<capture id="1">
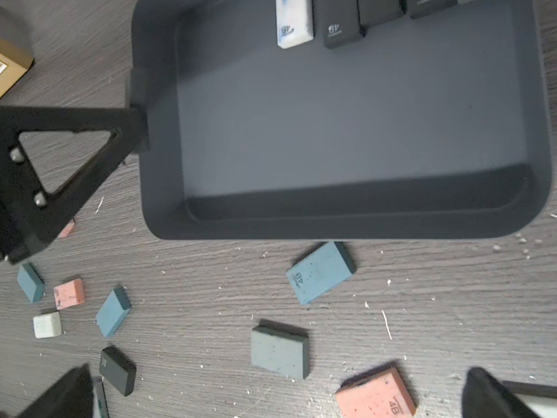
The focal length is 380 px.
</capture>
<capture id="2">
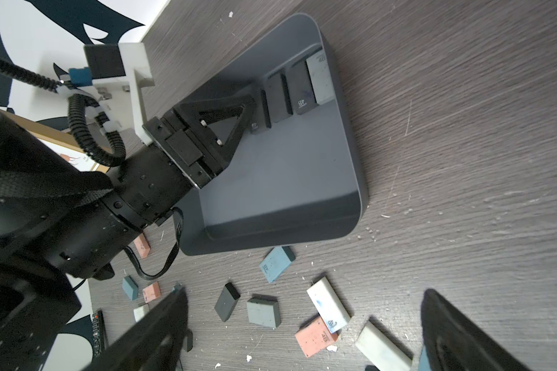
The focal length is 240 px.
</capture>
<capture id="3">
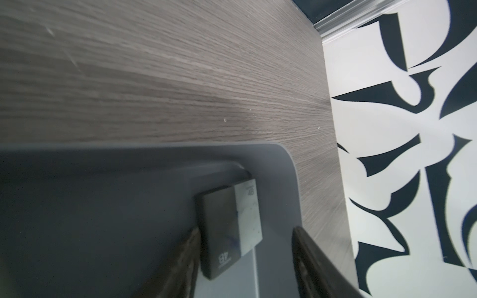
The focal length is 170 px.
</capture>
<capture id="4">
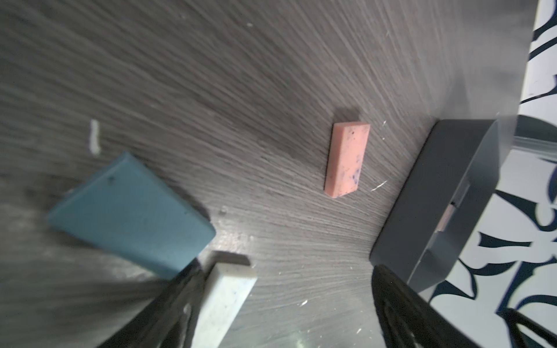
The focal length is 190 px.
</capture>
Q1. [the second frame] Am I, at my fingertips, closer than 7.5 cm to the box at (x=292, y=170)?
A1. No.

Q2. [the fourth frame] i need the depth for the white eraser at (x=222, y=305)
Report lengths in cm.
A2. 10.1 cm.

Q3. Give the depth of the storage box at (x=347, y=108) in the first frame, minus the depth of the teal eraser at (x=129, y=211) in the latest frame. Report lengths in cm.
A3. 19.0 cm.

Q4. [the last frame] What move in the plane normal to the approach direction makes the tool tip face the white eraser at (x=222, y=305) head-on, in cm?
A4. Left 3.2 cm, down 1.7 cm.

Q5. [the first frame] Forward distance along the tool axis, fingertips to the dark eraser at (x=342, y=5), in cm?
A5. 20.1 cm.

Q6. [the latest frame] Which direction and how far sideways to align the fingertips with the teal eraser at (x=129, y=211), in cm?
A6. Left 5.0 cm.

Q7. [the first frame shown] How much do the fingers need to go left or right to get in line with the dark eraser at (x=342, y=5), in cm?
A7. Right 3.5 cm.

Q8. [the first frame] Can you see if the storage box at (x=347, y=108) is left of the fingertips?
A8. No.

